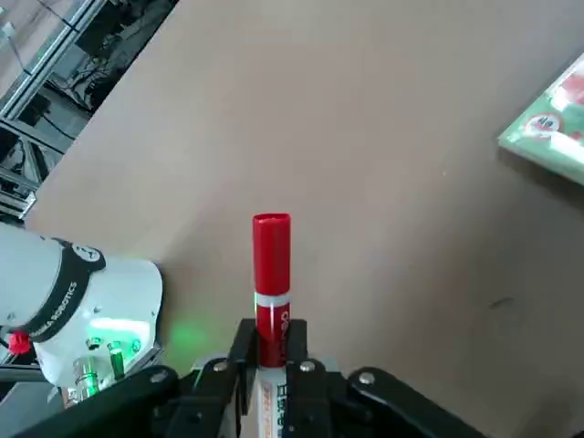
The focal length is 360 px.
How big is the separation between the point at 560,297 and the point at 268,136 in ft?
1.354

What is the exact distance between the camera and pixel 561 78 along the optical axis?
13.13 inches

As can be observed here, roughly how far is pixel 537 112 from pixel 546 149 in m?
0.043

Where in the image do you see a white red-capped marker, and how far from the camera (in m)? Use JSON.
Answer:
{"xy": [272, 256], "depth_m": 0.138}

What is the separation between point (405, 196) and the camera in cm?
38.5

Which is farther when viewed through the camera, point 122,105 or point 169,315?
point 122,105

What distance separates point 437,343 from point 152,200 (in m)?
0.528

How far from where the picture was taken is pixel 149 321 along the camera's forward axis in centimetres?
49.1

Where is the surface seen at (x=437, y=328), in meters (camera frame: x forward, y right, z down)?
(0.318, 0.130, 0.095)

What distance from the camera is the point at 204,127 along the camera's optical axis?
647mm

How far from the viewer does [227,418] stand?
0.098 meters

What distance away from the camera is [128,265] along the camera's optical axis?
0.514 meters

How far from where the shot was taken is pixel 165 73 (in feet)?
2.706

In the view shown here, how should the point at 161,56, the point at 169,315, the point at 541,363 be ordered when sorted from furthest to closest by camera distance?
1. the point at 161,56
2. the point at 169,315
3. the point at 541,363

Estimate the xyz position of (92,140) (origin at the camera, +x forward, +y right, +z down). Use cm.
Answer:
(90.1, -51.5, -21.6)

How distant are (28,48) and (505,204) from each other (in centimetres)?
185.6

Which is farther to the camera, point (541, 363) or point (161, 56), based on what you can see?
point (161, 56)

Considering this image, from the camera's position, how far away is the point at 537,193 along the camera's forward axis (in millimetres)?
318
